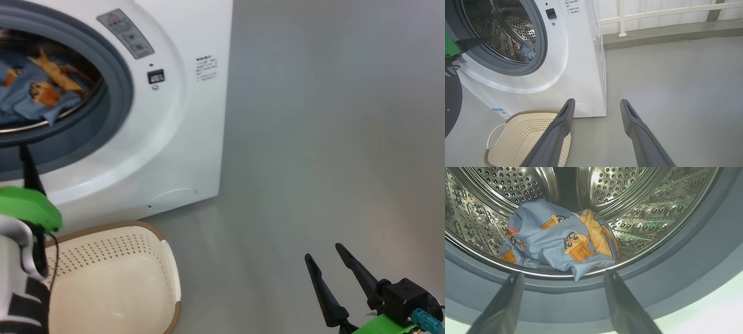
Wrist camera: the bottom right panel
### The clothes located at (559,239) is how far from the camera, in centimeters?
28.2 cm.

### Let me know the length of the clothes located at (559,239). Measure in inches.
6.6 in.

